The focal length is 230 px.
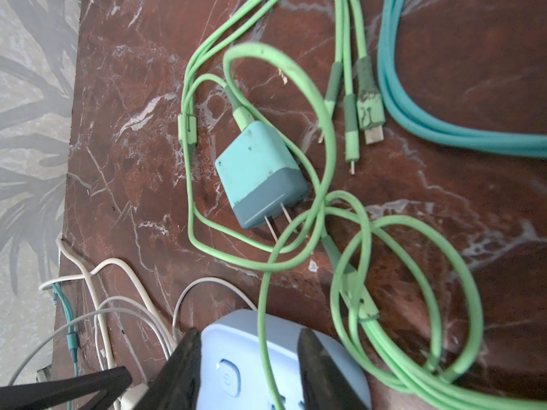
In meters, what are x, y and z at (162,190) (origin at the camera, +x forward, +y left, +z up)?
(0.216, 0.109, 0.014)

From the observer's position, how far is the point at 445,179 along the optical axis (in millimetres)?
110

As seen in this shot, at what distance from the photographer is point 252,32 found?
0.16 m

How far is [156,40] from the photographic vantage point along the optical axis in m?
0.22

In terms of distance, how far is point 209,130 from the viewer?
18.4 centimetres

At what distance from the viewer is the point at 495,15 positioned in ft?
0.34

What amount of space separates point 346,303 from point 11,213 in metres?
0.56

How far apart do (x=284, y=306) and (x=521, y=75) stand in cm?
14.4

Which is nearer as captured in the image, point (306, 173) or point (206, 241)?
point (306, 173)

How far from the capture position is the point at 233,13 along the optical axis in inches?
6.77

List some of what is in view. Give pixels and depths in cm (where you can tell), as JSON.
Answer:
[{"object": "blue socket", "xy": [284, 354], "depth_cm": 11.1}, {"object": "green cable", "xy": [281, 245]}, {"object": "teal plug", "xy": [257, 173], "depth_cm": 12.7}]

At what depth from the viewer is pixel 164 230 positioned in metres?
0.21

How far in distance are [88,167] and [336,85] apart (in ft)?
1.17

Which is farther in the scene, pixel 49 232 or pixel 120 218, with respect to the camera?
pixel 49 232

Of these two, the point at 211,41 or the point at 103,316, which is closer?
the point at 211,41

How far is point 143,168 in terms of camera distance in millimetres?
233

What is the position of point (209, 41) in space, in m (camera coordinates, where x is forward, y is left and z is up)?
(0.178, 0.051, 0.121)

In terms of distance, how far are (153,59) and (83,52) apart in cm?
21.1
